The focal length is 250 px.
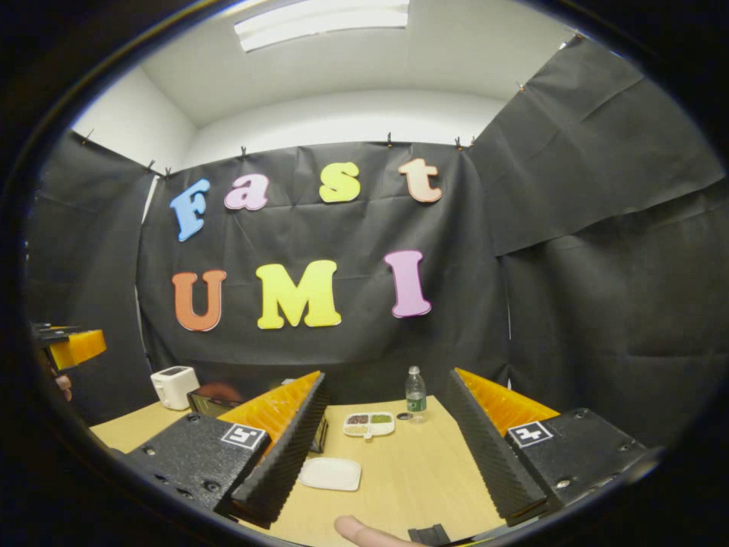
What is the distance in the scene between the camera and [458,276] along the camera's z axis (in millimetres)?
1013

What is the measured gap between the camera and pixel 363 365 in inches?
36.17

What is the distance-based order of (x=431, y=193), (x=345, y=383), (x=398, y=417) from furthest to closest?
(x=431, y=193)
(x=345, y=383)
(x=398, y=417)

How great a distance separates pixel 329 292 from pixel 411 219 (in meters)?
0.526

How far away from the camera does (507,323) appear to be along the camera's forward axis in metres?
0.919

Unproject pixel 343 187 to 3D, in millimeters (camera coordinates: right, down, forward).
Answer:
(-107, -479, 1126)

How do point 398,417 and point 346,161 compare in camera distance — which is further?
point 346,161

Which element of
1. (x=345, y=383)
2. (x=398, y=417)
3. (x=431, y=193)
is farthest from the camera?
(x=431, y=193)

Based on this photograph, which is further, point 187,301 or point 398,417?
point 187,301

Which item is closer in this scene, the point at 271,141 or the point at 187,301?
the point at 187,301

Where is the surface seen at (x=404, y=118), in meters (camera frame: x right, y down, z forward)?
(0.237, -1.149, 1.273)

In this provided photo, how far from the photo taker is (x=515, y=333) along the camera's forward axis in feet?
2.805

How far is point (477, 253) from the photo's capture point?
101.5 cm

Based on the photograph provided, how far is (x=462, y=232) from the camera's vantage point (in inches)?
41.62

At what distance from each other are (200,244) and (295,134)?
88.7 centimetres

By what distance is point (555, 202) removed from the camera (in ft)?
1.963

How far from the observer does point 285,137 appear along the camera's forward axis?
117.4cm

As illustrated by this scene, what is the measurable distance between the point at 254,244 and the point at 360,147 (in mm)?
806

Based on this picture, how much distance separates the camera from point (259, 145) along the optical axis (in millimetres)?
1144

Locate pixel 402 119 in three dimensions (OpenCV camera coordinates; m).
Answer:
(0.221, -1.136, 1.270)

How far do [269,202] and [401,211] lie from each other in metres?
0.636

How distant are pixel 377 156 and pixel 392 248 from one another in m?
0.615

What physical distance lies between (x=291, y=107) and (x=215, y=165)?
704mm
